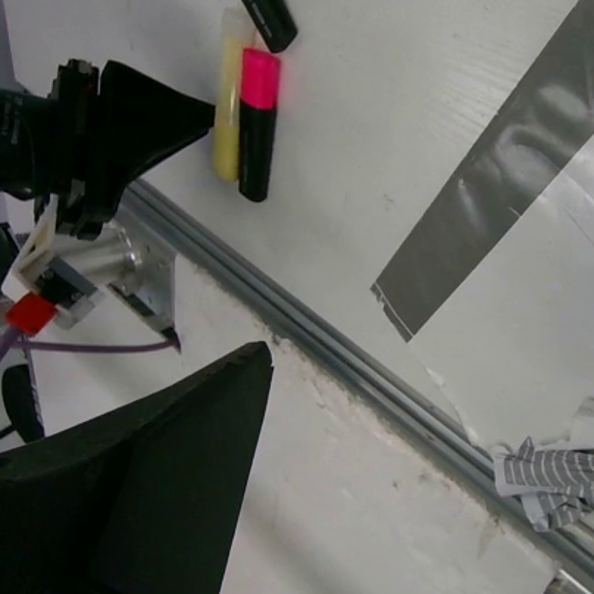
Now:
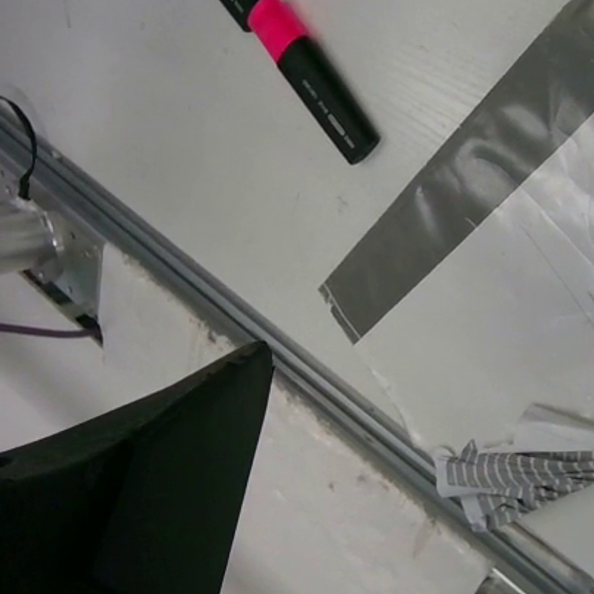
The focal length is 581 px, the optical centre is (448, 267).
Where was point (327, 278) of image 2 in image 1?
[377, 277]
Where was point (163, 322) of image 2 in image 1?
[232, 327]
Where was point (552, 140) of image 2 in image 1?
[592, 119]
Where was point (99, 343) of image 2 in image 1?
[178, 350]
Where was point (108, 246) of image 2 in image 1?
[179, 257]
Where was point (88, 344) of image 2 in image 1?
[170, 353]
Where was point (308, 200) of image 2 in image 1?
[355, 200]
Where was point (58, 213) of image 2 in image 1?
[134, 229]
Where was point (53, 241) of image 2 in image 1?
[131, 255]
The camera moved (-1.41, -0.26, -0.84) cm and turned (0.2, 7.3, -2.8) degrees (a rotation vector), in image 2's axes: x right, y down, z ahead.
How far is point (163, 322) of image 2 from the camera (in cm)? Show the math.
Same point in image 1: (232, 327)
Lens distortion: small
With the camera's turn undone = (232, 327) rotated by (-0.2, -7.3, 2.8) degrees = (140, 320)
Shift in x = 140 - 163 = -23 px
Pixels from centre = 140 - 448 = -308 px
Depth = (focal length * move right - pixels from centre * move ahead) / shift = (581 * (-1.41) - (-308) * (-0.84)) / (-23) = (-819.21 - 258.72) / (-23) = -1077.93 / (-23) = 46.9 cm
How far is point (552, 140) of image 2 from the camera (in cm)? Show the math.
Same point in image 1: (592, 119)
Lens distortion: small
With the camera's turn undone = (592, 119) rotated by (-0.2, -7.3, 2.8) degrees = (522, 130)
Shift in x = 522 - 552 = -30 px
Pixels from centre = 522 - 448 = 74 px
Depth = (focal length * move right - pixels from centre * move ahead) / shift = (581 * (-1.41) - 74 * (-0.84)) / (-30) = (-819.21 - (-62.16)) / (-30) = -757.05 / (-30) = 25.2 cm
